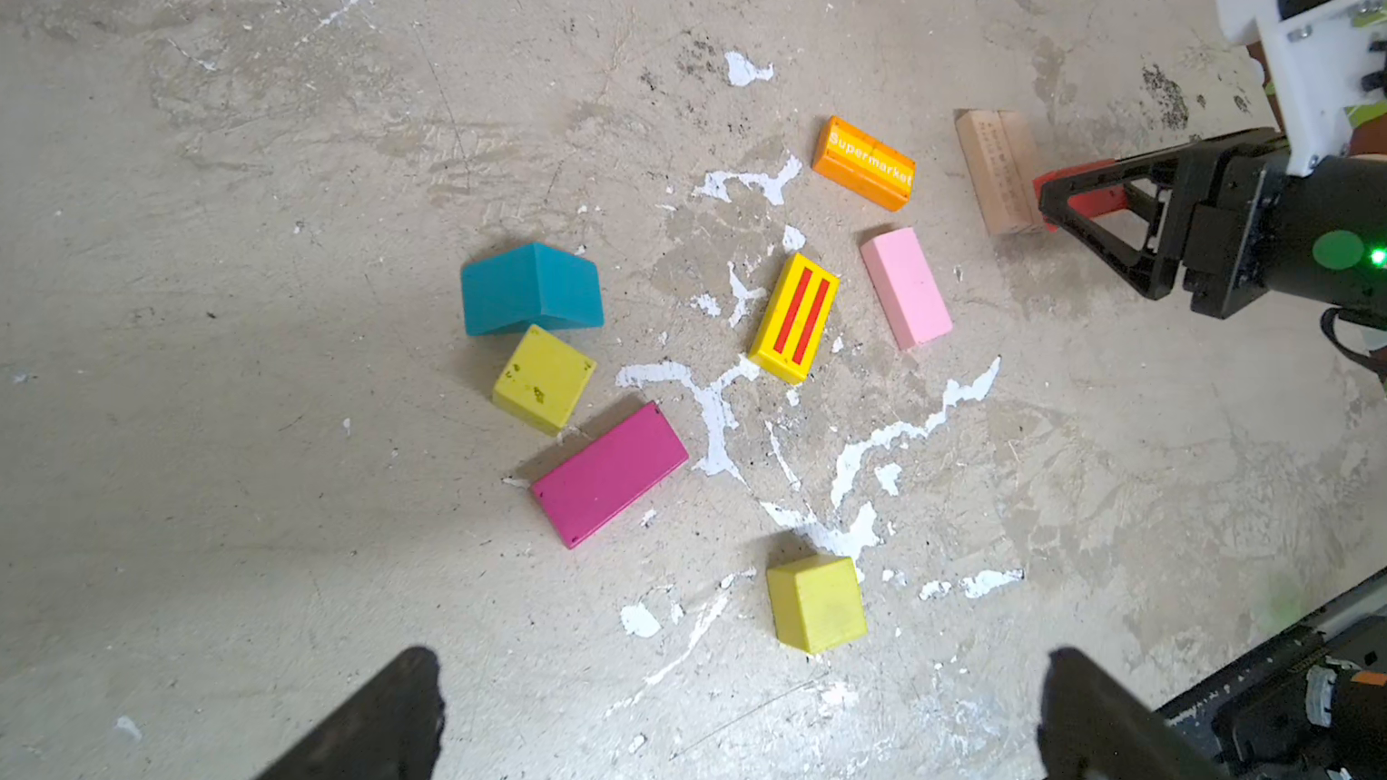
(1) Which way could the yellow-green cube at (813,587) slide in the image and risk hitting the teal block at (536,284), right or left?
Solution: Left.
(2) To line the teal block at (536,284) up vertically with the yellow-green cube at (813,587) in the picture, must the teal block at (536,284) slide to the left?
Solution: No.
